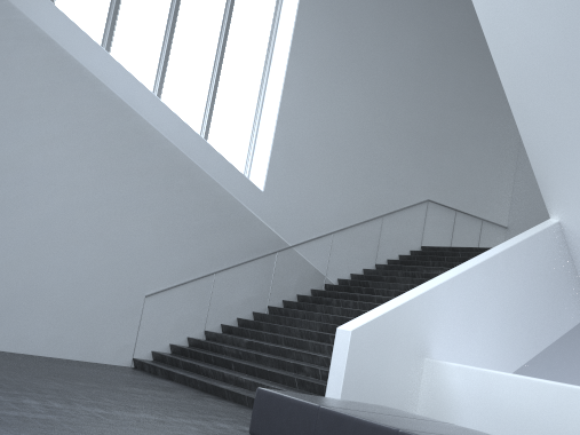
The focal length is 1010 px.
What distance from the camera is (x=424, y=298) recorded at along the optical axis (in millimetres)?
13619

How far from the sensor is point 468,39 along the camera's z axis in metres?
24.7

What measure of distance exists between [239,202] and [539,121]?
6651 millimetres

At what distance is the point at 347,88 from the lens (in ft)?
71.3

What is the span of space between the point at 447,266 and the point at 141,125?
708cm

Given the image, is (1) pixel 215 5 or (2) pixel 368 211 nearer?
(1) pixel 215 5

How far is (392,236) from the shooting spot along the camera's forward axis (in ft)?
75.5

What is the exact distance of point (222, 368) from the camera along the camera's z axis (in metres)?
16.8

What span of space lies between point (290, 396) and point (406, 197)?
1462 cm

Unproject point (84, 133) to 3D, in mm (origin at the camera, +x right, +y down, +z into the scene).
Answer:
(-3495, -1433, 17264)

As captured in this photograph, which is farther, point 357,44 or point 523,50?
point 357,44

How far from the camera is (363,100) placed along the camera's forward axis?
2210 cm

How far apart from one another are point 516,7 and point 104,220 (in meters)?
8.00

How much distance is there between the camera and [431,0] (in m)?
23.6

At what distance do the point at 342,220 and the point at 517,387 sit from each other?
10.1 metres

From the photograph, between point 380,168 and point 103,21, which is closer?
point 103,21

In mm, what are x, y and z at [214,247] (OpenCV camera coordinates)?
(-1432, 569, 19392)

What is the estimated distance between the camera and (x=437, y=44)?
23847mm

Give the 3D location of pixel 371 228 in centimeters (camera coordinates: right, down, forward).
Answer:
(180, 24, 2249)

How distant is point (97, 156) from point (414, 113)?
8.64m

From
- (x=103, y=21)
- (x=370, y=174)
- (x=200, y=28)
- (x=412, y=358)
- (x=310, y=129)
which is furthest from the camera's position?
(x=370, y=174)

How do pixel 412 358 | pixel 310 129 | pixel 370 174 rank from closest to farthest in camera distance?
1. pixel 412 358
2. pixel 310 129
3. pixel 370 174

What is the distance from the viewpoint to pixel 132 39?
18.6m
